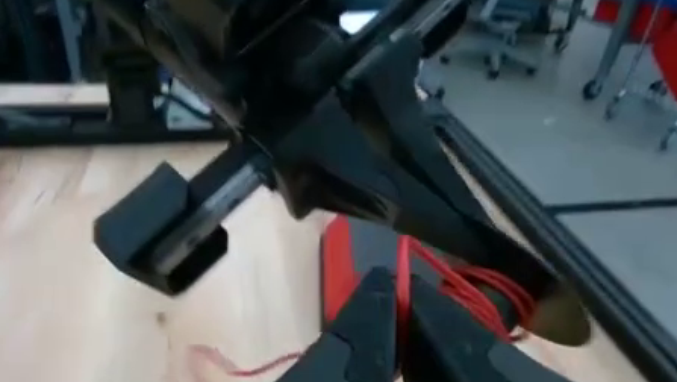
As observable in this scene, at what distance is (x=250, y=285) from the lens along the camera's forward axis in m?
0.377

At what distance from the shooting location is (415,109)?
6.92 inches

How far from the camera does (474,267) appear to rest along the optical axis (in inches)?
6.55

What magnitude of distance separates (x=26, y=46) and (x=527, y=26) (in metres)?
3.122

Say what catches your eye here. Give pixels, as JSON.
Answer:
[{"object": "red cord", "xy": [403, 288]}]

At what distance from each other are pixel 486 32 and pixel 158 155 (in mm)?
3435

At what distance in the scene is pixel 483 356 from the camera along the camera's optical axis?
2.62 inches

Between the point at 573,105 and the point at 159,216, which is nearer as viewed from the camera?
the point at 159,216

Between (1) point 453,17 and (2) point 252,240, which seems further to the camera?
(2) point 252,240

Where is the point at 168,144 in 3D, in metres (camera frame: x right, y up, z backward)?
(-0.189, 0.051, -0.555)

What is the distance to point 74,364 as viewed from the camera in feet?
1.001

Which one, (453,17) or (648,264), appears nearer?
(453,17)

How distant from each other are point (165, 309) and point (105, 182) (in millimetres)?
193

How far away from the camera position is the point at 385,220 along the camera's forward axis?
0.582ft

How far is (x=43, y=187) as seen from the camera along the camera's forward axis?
46.7 cm

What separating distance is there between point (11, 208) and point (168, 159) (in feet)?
0.493

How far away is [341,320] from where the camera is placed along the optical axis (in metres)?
0.079

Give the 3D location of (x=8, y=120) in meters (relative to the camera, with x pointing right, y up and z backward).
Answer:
(-0.346, 0.073, -0.521)
